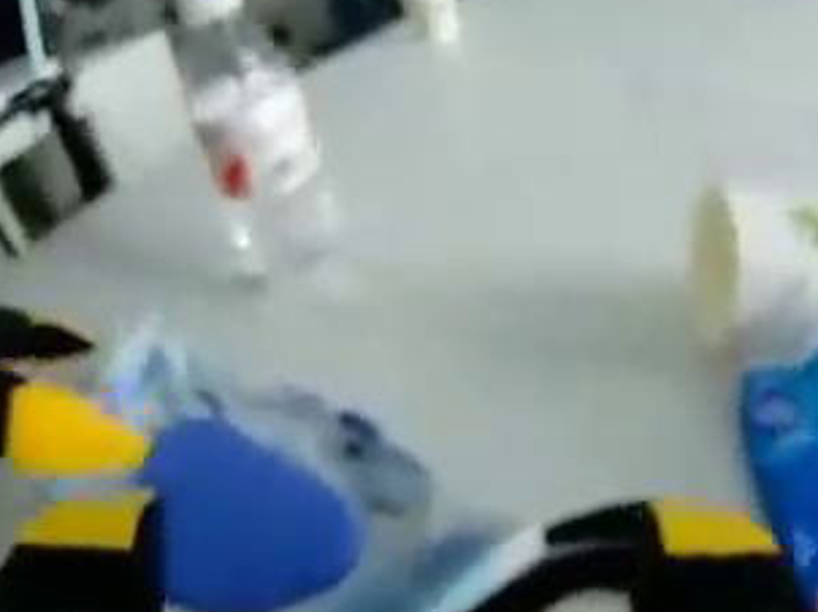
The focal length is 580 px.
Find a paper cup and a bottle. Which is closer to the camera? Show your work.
Paper cup: pixel (784, 261), depth ~ 17.8 cm
Bottle: pixel (242, 90), depth ~ 26.5 cm
Depths: 17.8 < 26.5
Closer: paper cup
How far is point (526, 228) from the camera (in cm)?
32.5
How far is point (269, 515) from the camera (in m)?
0.191
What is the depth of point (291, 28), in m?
3.626
